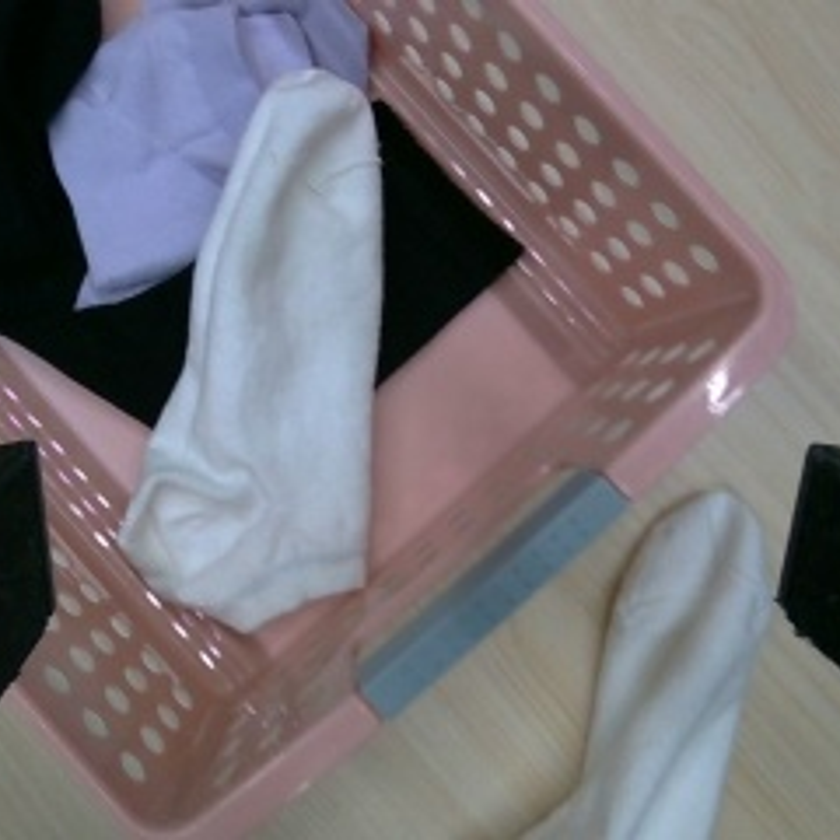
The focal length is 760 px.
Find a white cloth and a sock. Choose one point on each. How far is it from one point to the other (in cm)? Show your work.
White cloth: at (691, 610), depth ≈ 25.1 cm
Sock: at (250, 512), depth ≈ 24.1 cm
Difference in the image plane ≈ 14.9 cm
Depth difference = 25.1 − 24.1 = 1.0 cm
Distance = √(difference in the image plane² + depth difference²) = √(14.9² + 1.0²) = 14.9 cm
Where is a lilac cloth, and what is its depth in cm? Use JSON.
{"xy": [155, 113], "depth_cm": 25.0}
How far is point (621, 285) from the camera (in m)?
0.242
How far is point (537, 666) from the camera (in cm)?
26.3
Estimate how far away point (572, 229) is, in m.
0.241
